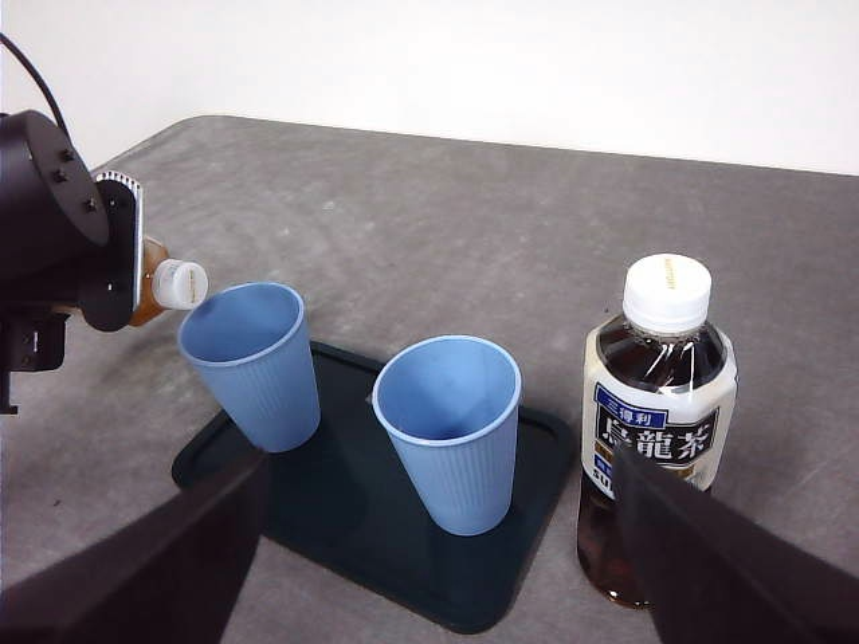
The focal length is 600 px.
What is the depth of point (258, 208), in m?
0.74
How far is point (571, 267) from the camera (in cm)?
58.0
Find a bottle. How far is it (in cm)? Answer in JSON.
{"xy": [661, 368], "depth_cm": 23.8}
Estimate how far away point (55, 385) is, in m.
0.54
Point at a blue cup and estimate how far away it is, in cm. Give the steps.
Pixel: (246, 342)
Endpoints: (218, 294), (316, 425)
Apparent span = √((316 - 218)² + (425 - 294)²) = 164 px
Physical span ≈ 11.8 cm
Depth = focal length × physical span / apparent span = 600 × 11.8 / 164 = 43.2 cm
